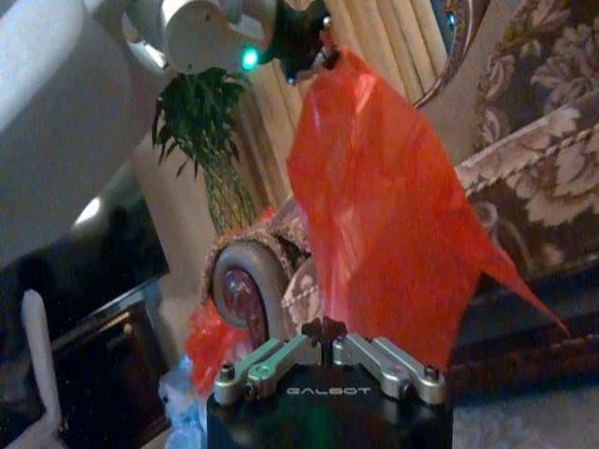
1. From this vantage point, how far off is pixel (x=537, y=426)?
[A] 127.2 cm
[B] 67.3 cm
[B]
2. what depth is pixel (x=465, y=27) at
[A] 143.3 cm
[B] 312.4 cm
[A]
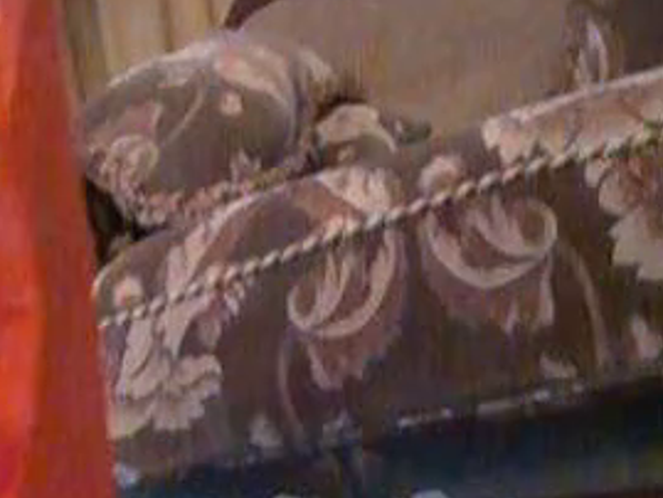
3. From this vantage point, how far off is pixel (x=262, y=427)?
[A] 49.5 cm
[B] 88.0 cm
[B]
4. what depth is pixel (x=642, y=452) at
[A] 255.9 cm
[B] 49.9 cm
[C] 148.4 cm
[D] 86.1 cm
[D]
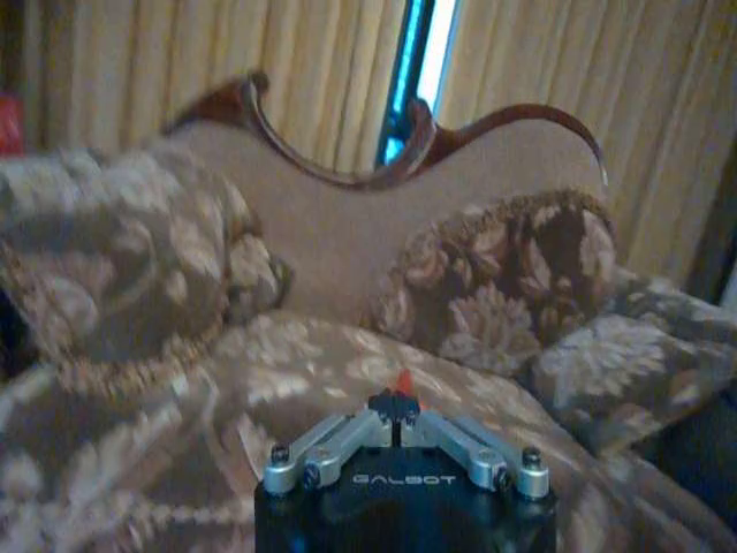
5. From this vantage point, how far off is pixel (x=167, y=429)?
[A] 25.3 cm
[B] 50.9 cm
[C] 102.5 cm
[B]
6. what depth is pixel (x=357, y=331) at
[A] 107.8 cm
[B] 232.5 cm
[A]
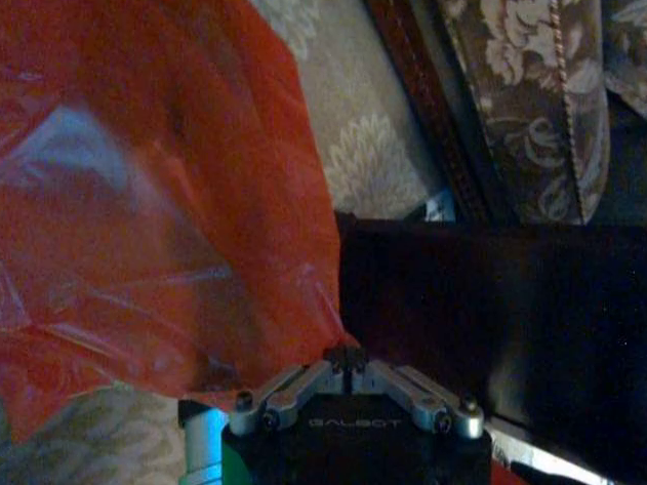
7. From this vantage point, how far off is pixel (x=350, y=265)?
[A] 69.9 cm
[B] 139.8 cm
[A]
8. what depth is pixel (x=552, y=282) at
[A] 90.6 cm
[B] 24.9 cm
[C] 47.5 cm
[C]
